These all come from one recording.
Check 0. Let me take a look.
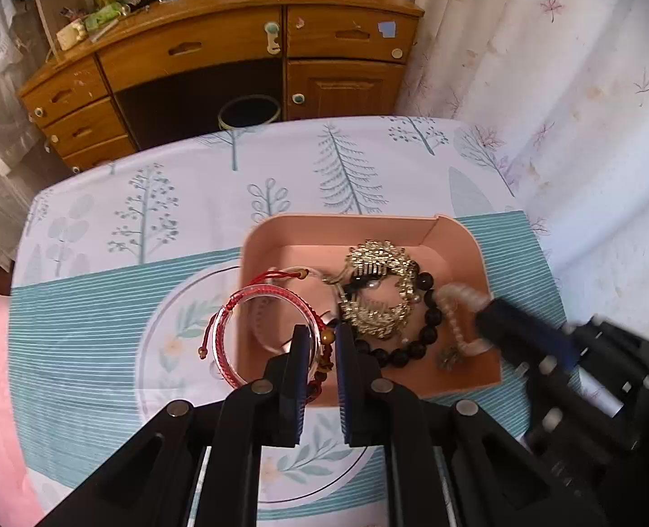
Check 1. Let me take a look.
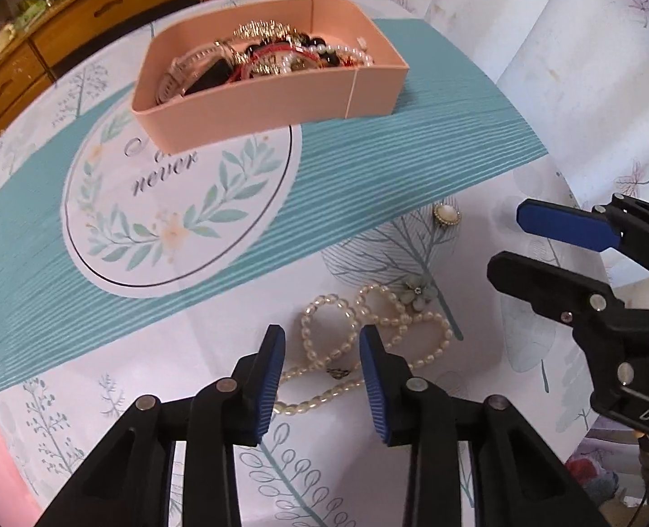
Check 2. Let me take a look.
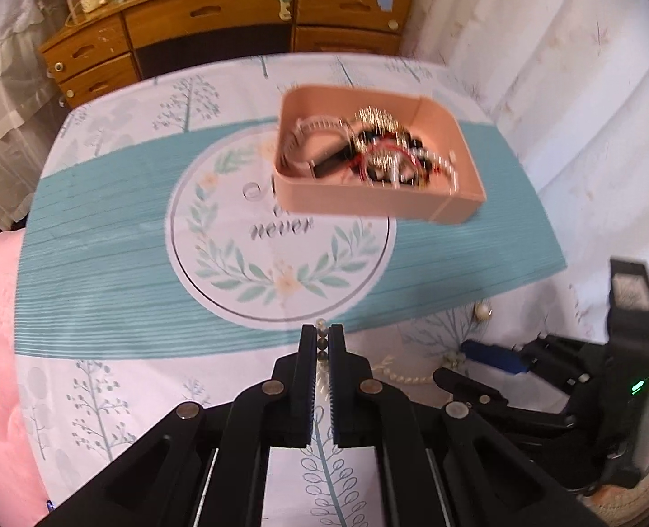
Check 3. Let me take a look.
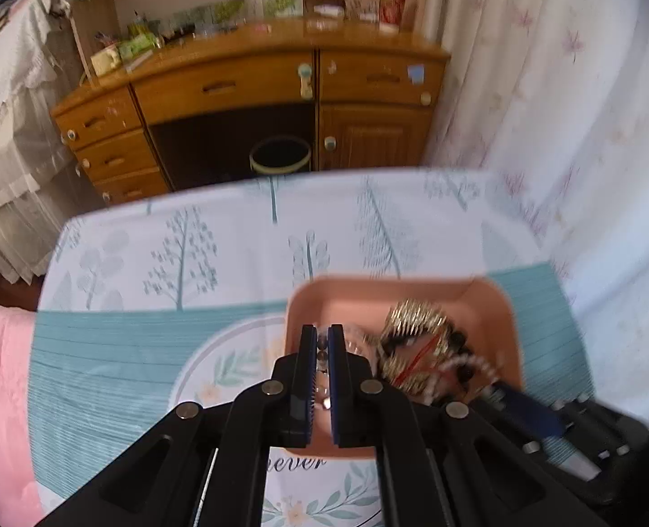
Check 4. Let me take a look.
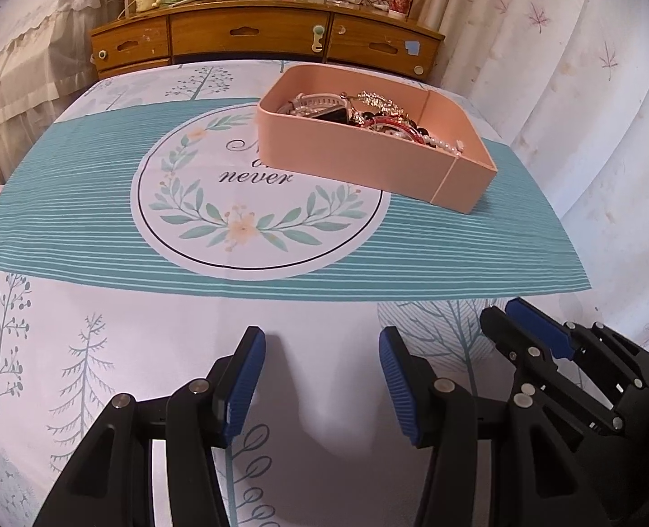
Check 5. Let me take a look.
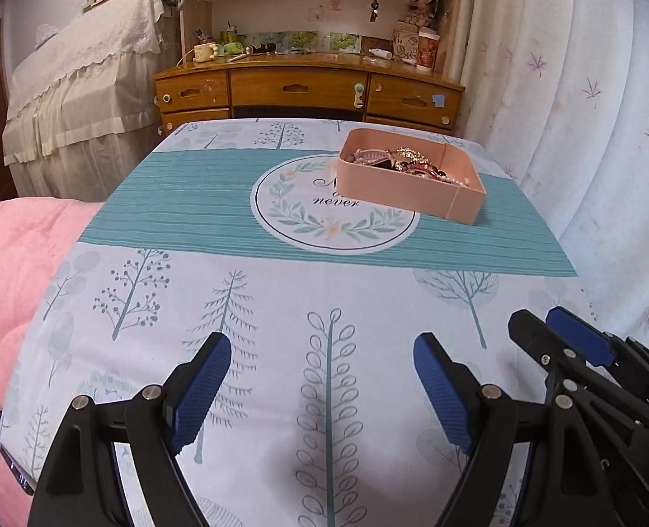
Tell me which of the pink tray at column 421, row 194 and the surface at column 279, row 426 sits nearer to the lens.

The surface at column 279, row 426

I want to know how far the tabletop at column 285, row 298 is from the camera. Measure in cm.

22.4 centimetres

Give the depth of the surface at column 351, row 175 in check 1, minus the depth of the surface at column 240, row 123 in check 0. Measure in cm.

-57.5 centimetres

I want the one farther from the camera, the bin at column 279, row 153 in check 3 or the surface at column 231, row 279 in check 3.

The bin at column 279, row 153 in check 3

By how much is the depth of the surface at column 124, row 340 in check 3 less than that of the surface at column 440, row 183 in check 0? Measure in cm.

6.8 centimetres

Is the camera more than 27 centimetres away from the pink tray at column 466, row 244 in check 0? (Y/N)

N

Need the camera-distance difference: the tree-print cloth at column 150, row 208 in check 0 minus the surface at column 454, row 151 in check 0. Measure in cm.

-6.8 centimetres

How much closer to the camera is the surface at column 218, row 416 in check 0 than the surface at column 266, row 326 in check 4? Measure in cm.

6.8 centimetres

